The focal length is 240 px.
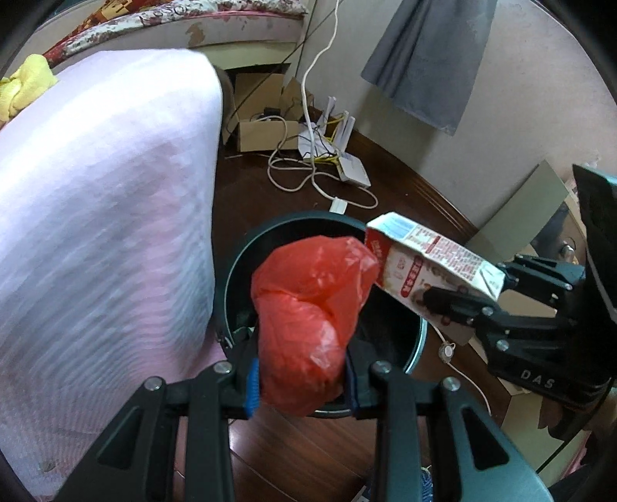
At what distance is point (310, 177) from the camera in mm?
696

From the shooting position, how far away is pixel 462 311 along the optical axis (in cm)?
11.5

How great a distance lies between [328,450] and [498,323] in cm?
42.8

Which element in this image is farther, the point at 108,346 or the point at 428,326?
the point at 428,326

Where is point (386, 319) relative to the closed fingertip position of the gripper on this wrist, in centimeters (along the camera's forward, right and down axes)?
(19.7, 12.7, 4.8)

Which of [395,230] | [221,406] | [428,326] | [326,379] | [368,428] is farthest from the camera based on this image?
[428,326]

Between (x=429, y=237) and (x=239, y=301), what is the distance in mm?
224

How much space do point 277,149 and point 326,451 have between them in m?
0.84

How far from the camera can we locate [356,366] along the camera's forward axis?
7.9 cm

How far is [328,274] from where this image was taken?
10.2cm

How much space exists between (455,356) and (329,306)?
1.997ft

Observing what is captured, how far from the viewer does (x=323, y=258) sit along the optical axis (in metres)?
0.11

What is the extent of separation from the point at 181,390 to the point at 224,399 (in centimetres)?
1.8

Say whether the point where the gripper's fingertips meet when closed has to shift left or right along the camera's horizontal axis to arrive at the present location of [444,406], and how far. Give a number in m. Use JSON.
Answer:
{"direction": "right", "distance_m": 0.046}

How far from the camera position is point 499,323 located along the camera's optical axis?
8.9 centimetres

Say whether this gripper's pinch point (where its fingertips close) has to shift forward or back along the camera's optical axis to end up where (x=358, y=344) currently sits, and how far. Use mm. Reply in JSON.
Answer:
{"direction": "back", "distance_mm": 38}

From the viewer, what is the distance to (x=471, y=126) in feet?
1.61

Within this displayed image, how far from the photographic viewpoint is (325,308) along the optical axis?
0.318 feet

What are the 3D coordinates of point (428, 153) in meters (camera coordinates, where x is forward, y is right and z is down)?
(0.659, 0.434, -0.373)

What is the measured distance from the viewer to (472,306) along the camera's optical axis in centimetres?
11.2

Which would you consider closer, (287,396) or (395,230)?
(287,396)

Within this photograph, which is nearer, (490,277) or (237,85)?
(490,277)

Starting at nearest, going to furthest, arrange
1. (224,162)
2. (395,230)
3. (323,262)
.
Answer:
(323,262), (395,230), (224,162)

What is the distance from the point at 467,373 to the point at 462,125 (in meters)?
0.73

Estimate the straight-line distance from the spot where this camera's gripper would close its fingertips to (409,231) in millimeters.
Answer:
105

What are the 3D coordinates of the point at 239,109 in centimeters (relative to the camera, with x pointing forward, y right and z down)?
(75.6, -24.1, -59.8)

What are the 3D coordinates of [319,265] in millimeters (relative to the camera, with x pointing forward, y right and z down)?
(104, 8, 1)
